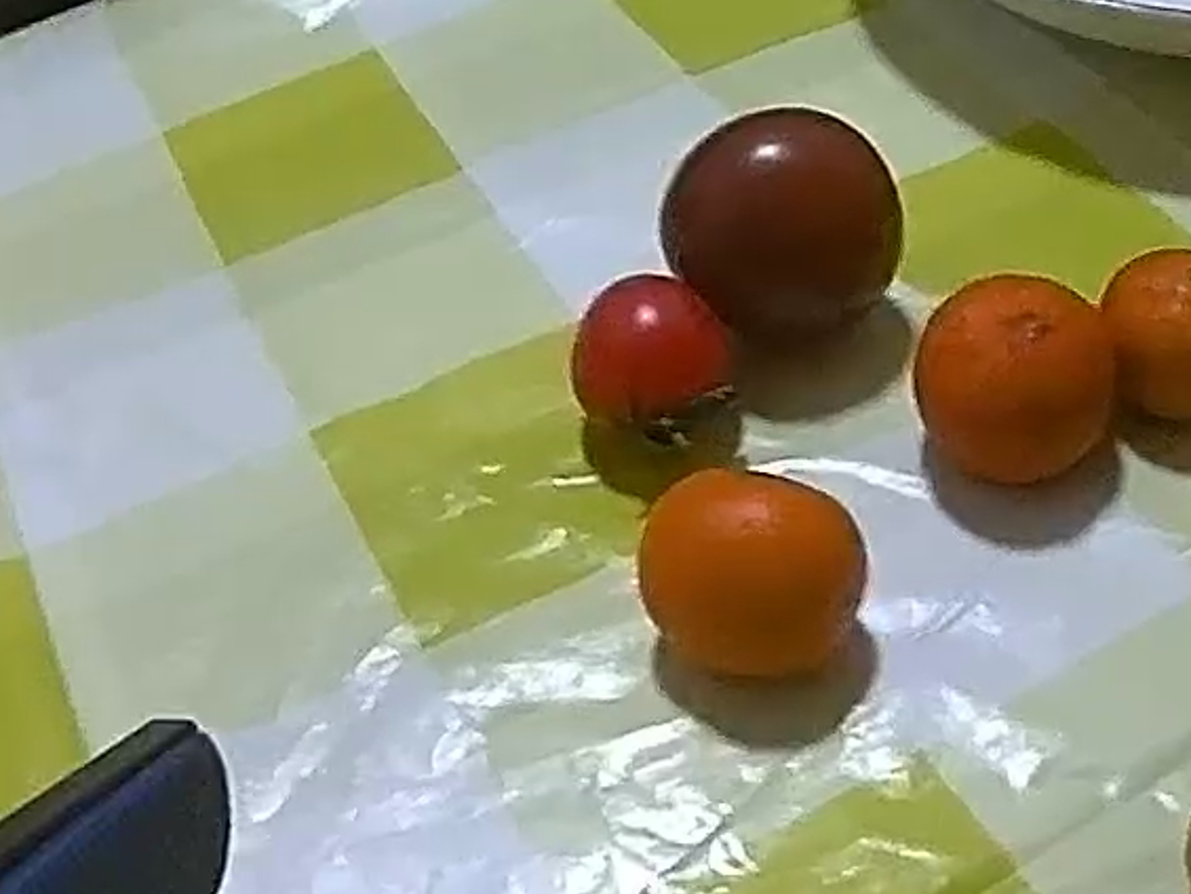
Out of the orange at pixel 1012,363 and the green-and-white checked cloth at pixel 121,372, the one further from the camera is the green-and-white checked cloth.
